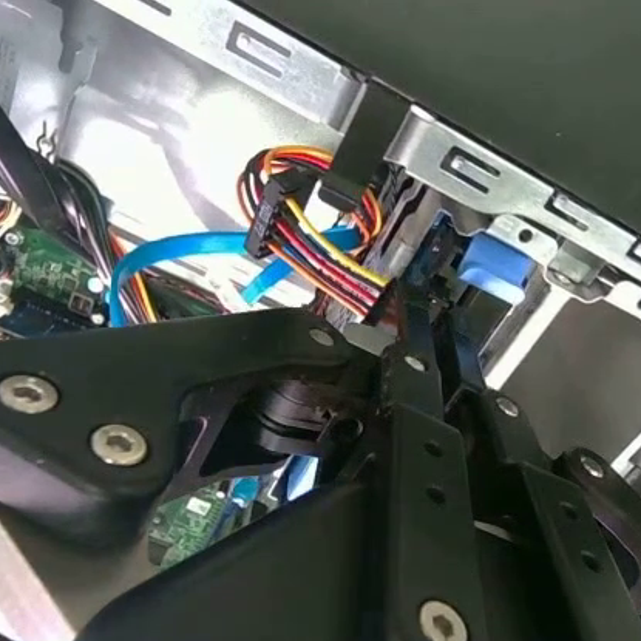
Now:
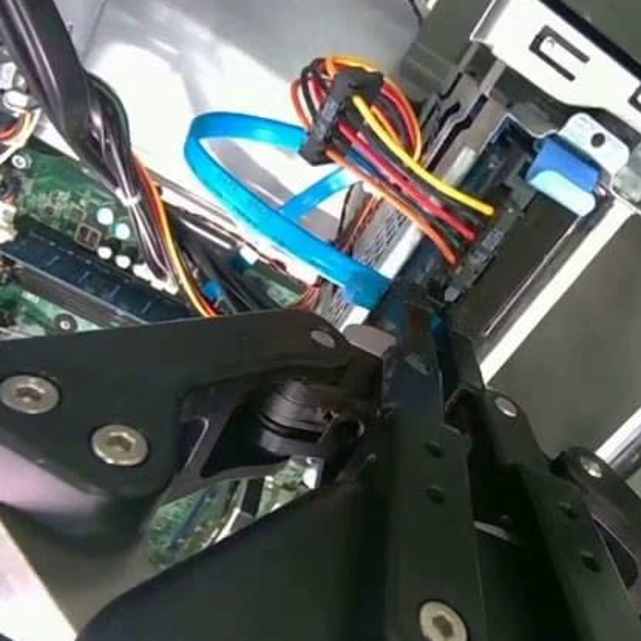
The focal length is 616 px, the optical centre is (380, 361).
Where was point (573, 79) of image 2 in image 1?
[487, 191]
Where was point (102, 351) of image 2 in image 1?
on the gripper
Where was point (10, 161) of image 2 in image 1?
[3, 239]
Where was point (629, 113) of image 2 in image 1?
[547, 217]
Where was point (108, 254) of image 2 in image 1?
[101, 319]
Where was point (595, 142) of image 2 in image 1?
[523, 238]
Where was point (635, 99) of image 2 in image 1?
[551, 205]
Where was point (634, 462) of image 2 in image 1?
hidden
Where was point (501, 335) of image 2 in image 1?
hidden
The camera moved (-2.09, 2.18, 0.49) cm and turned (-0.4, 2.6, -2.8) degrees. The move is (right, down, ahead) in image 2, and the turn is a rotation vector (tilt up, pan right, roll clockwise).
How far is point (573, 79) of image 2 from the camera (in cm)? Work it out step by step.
In image 1: (487, 191)
Lens distortion: small
With the camera's turn undone = (487, 191) rotated by (0.4, -2.6, 2.8) degrees = (467, 192)
Disparity in y = 192 − 79 = 113 px
Pixels from centre = 192 − 361 = -169 px
Depth = (focal length × move down − pixels from centre × move ahead) / disparity = (616 × 2.18 − (-169) × 0.49) / 113 = (1342.88 − (-82.81)) / 113 = 1425.69 / 113 = 12.6 cm
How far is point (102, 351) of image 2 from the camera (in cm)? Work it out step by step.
In image 1: it moves with the camera, so can't triangulate
Depth ≈ 8.2 cm
